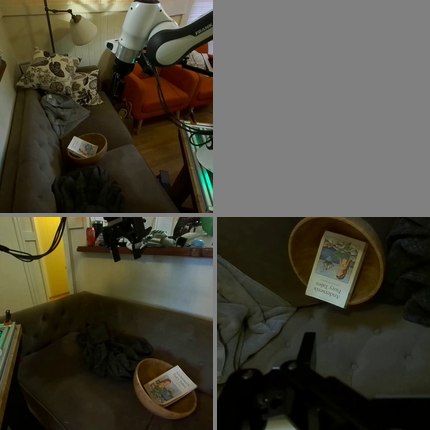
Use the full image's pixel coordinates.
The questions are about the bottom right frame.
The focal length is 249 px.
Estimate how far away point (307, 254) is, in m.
0.741
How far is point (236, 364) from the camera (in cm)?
89.6
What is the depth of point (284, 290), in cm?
91.1
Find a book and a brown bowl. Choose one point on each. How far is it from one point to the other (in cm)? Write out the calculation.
Book: at (336, 267), depth ~ 70.9 cm
Brown bowl: at (304, 246), depth ~ 72.3 cm
Difference across the image ~ 11.2 cm
Depth difference = 72.3 - 70.9 = 1.4 cm
Distance = sqrt(difference across the image**2 + depth difference**2) = sqrt(11.2**2 + 1.4**2) = 11.3 cm
